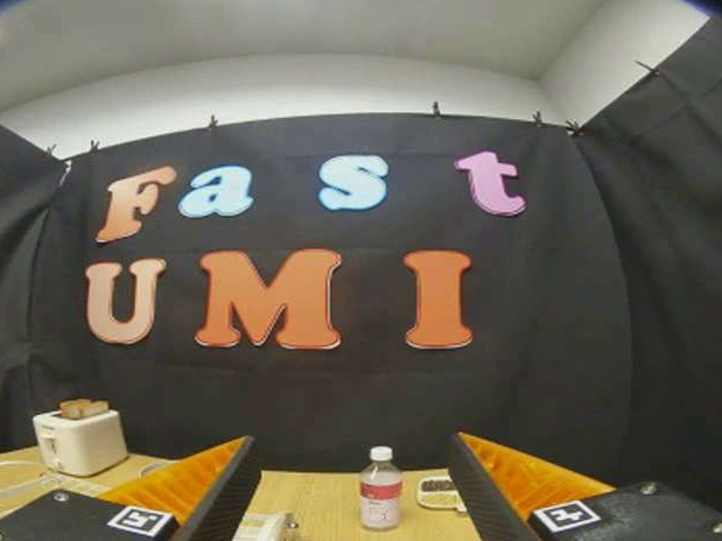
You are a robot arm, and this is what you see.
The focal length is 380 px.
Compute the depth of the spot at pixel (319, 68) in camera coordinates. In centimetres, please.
160.6
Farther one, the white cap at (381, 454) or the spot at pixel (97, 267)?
spot at pixel (97, 267)
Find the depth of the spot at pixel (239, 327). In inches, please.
33.8
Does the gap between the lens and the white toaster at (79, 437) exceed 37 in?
No
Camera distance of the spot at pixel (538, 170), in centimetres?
99.7
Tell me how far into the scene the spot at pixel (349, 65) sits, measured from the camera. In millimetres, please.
1643
